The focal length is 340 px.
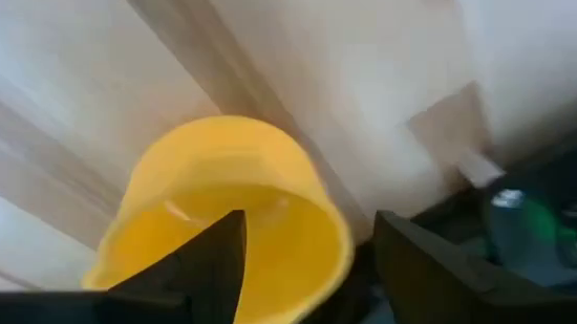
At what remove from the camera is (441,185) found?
15.7 centimetres

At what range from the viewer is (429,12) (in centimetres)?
11.0

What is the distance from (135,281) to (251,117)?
0.074 meters

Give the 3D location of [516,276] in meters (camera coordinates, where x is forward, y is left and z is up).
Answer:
(0.066, -0.045, -0.022)

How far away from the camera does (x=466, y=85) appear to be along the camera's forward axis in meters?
0.128

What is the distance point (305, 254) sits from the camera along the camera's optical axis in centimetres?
11.9

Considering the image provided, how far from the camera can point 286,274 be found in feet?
0.394

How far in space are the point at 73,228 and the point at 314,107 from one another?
0.112m

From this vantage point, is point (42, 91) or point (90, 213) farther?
point (90, 213)

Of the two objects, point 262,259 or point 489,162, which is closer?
point 262,259

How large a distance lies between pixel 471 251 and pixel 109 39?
173mm

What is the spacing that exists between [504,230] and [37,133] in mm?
191

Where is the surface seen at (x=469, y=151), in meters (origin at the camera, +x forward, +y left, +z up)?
(0.147, -0.078, 0.004)

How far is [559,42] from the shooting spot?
123 millimetres

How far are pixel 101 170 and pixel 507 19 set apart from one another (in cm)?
15.3

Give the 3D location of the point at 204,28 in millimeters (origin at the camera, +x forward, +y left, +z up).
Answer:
(103, 26, 40)

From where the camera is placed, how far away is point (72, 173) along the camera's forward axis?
0.410 feet

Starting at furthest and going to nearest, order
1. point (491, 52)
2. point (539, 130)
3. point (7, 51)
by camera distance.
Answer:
point (539, 130)
point (491, 52)
point (7, 51)

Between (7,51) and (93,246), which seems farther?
(93,246)

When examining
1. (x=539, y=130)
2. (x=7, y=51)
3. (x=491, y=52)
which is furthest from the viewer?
(x=539, y=130)

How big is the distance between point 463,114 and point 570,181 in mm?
56

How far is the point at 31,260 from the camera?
0.484 ft

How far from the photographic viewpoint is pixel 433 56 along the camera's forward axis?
11.9 centimetres
